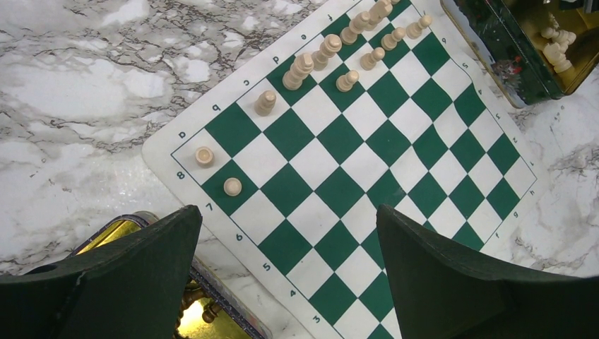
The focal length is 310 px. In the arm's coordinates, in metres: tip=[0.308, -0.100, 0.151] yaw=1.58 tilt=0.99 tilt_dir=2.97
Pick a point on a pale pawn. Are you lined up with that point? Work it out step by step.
Pale pawn: pixel (371, 58)
Going straight down, the gripper lands at: (254, 207)
Error right in the image ≈ 0.109 m
Error up in the image ≈ 0.144 m
Image right, in the arm's axes = (cos(yaw), sin(yaw)) = (cos(1.58), sin(1.58)) = (-0.009, 1.000)
Image up, in the arm's axes = (-sin(yaw), cos(yaw)) = (-1.000, -0.009)
Move = error right · image right + error up · image up = 0.109 · (-0.009, 1.000) + 0.144 · (-1.000, -0.009) = (-0.145, 0.108) m
New position = tip + move = (0.308, -0.100) + (-0.145, 0.108) = (0.163, 0.008) m
Length of the move = √((-0.145)² + 0.108²) = 0.181 m
Lined up (within 0.02 m)? 0.181 ≥ 0.02, so no
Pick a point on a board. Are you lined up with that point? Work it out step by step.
Board: pixel (408, 143)
Going straight down, the gripper lands at: (254, 207)
Error right in the image ≈ 0.162 m
Error up in the image ≈ 0.067 m
Image right, in the arm's axes = (cos(yaw), sin(yaw)) = (cos(1.58), sin(1.58)) = (-0.009, 1.000)
Image up, in the arm's axes = (-sin(yaw), cos(yaw)) = (-1.000, -0.009)
Move = error right · image right + error up · image up = 0.162 · (-0.009, 1.000) + 0.067 · (-1.000, -0.009) = (-0.068, 0.161) m
New position = tip + move = (0.308, -0.100) + (-0.068, 0.161) = (0.240, 0.061) m
Length of the move = √((-0.068)² + 0.161²) = 0.175 m
Lined up (within 0.02 m)? 0.175 ≥ 0.02, so no
